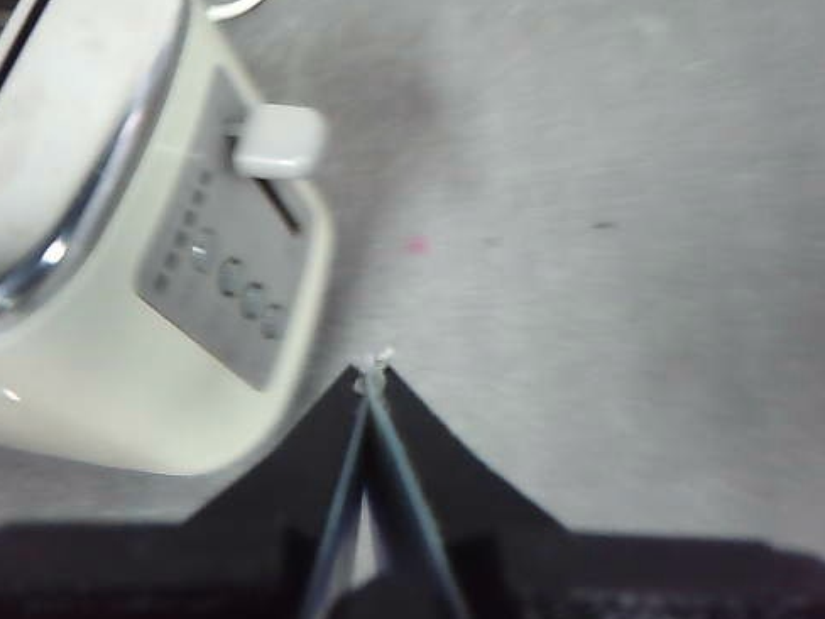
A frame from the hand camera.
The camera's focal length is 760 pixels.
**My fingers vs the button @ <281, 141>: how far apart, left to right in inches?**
left: 1.3 in

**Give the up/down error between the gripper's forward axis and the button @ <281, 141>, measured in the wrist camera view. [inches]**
up: 0.3 in

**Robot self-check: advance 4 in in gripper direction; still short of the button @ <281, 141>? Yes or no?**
yes

